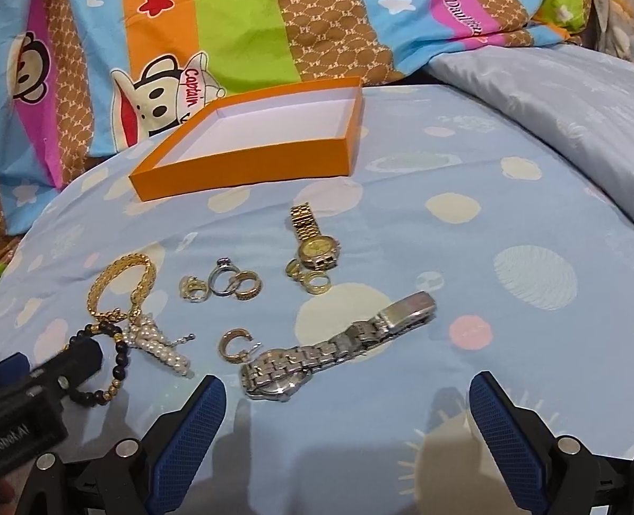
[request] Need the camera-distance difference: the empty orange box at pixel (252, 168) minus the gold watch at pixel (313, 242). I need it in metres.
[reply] about 0.062 m
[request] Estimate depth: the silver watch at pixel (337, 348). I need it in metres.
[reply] about 0.139 m
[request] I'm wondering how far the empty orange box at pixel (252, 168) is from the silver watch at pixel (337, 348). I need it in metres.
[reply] about 0.170 m
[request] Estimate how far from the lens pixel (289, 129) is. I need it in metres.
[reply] about 0.342 m
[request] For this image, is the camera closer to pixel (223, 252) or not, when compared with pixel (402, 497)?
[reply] no
